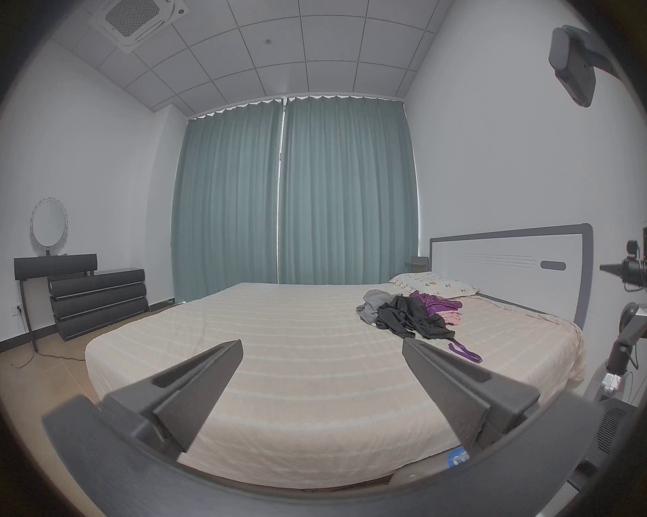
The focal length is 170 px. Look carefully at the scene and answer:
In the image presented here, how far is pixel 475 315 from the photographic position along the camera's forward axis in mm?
690

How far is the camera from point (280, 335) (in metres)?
0.630

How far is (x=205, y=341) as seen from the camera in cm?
52.5

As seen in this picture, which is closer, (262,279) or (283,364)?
(283,364)

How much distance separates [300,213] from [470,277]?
69.34 inches

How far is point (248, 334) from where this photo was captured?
62.4cm

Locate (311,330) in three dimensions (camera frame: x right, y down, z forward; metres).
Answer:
(-0.048, 0.296, 0.692)

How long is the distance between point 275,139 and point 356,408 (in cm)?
253.9

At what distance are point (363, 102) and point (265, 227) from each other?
7.124ft

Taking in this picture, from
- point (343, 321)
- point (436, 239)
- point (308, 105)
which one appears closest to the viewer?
point (343, 321)

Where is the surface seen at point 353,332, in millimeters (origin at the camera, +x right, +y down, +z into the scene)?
(124, 296, 661)

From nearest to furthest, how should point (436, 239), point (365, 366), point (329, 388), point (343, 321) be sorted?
point (329, 388)
point (365, 366)
point (343, 321)
point (436, 239)

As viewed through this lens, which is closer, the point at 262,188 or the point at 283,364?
the point at 283,364

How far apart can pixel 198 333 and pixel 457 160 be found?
207.9 centimetres

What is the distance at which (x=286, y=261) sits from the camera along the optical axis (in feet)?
6.519

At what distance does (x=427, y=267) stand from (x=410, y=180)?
1.082 meters

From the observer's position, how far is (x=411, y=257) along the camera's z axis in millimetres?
1996

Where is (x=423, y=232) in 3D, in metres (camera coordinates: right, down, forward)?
(1.166, -0.305, 1.857)

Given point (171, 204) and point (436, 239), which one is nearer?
point (436, 239)

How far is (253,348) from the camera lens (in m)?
0.524

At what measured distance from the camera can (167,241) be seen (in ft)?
6.323

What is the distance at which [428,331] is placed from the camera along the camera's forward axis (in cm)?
57.5

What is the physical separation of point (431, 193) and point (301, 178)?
1469 millimetres
